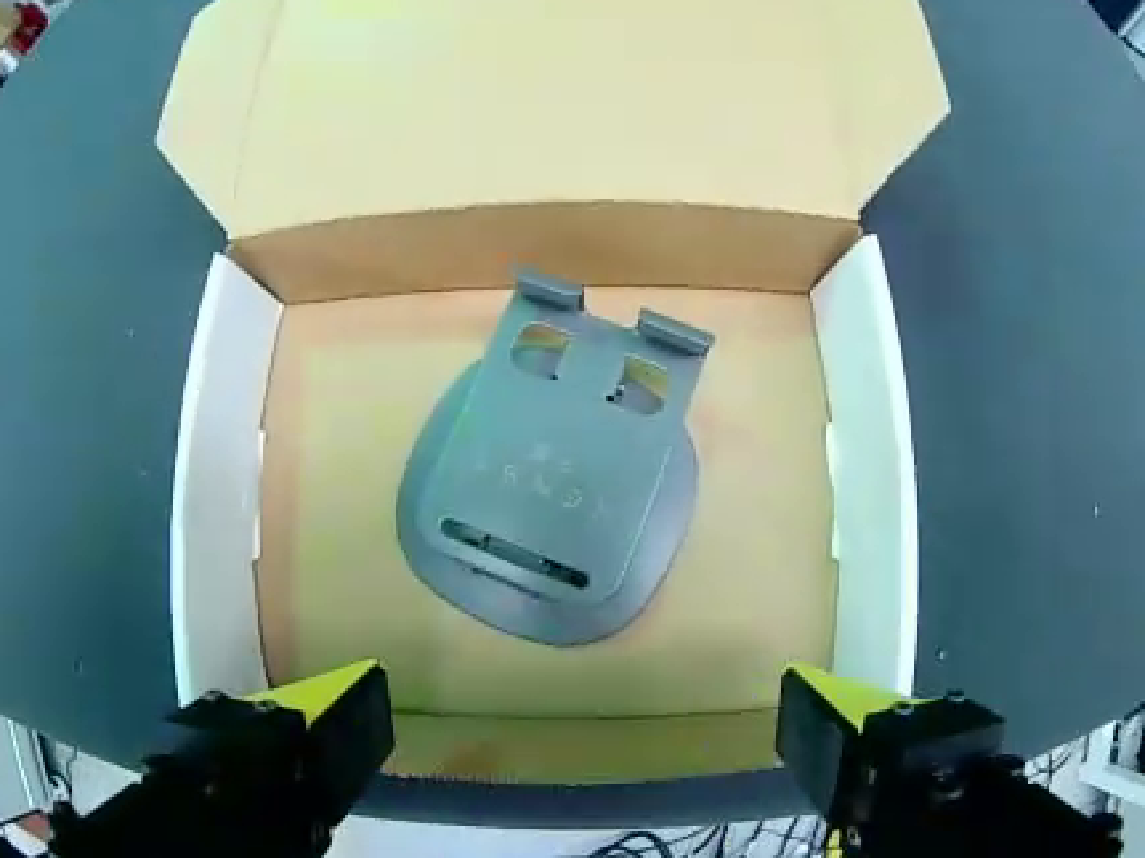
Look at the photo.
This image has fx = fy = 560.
Prompt: For this image, determine the depth of the lid. Use centimeters. No need to be exact.
Response: 13 cm

Prompt: Looking at this photo, what's the depth of the box in centimeters? No need to be exact.
Response: 14 cm

Prompt: narrower than 4 cm, the grey metal phone stand?
Response: Nope

Prompt: The grey metal phone stand — depth in centimeters? No need to be exact.
Response: 15 cm

